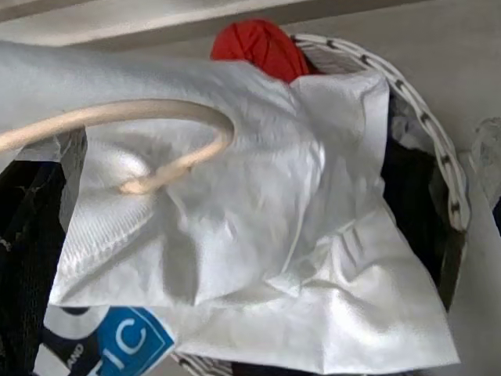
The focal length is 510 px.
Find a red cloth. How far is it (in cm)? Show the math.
Location: (254, 41)
Opposite edges: (219, 33), (306, 60)
Apparent span = sqrt((306 - 219)^2 + (60 - 33)^2) = 91 px
Physical span: about 8.9 cm
Distance = focal length * physical span / apparent span = 510 * 8.9 / 91 = 49.9 cm
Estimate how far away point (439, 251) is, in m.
0.434
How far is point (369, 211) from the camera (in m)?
0.419
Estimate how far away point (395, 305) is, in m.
0.364
